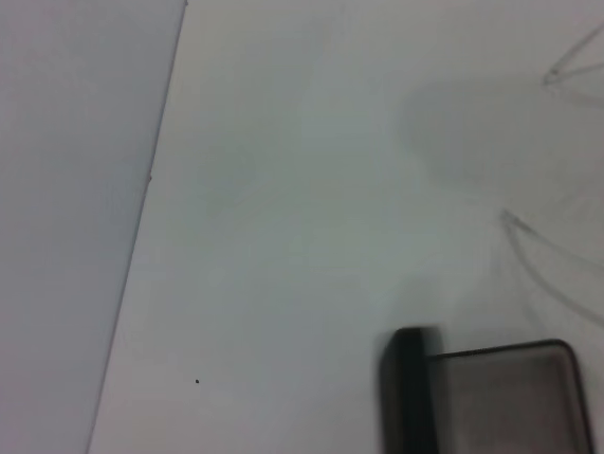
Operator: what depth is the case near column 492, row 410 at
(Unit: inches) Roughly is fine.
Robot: 11 inches from the camera.
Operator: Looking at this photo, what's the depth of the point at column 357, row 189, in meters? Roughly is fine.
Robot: It's roughly 0.36 meters from the lens.
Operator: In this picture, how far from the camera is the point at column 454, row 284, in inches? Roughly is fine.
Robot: Approximately 12 inches.
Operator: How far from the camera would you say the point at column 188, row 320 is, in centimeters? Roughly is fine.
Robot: Roughly 39 centimeters.
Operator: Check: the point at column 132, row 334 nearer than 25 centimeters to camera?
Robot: no
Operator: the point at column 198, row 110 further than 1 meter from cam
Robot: no
